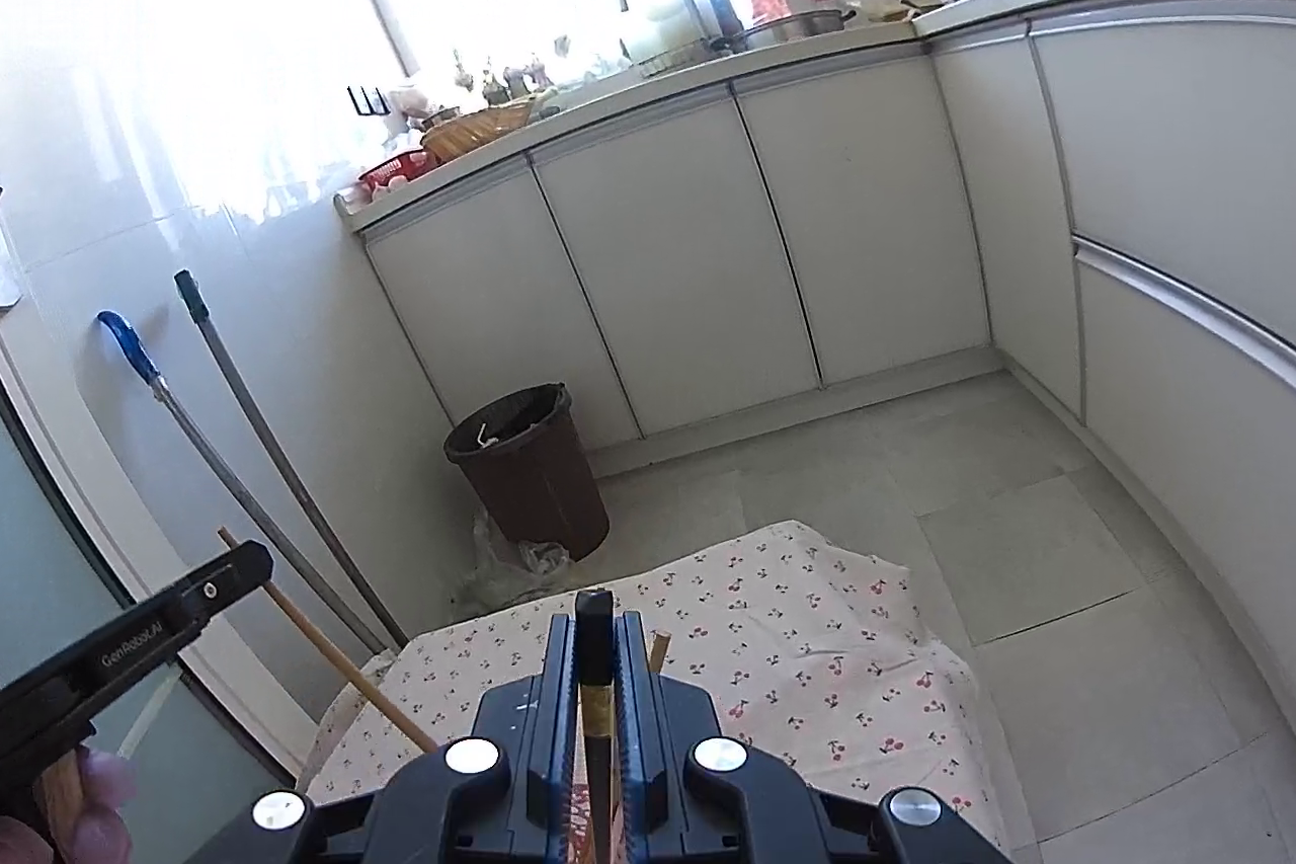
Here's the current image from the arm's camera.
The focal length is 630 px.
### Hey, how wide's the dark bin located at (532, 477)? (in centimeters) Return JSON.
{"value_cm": 21.4}

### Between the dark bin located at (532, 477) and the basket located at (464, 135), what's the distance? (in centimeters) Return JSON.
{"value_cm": 73.9}

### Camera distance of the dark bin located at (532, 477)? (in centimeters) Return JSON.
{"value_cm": 112.3}

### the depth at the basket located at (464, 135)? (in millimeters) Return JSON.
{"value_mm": 1149}

